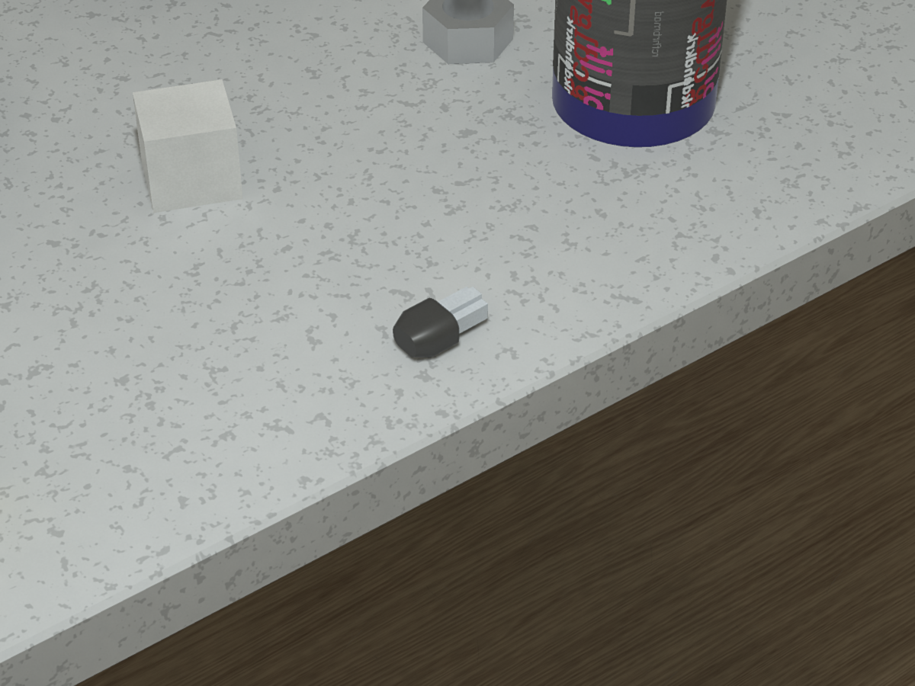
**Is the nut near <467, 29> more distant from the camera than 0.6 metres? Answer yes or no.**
yes

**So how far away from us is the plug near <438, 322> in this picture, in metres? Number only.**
0.680

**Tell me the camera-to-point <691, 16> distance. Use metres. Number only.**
0.739

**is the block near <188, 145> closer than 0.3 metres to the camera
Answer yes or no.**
no

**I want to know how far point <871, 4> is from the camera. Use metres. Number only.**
0.847

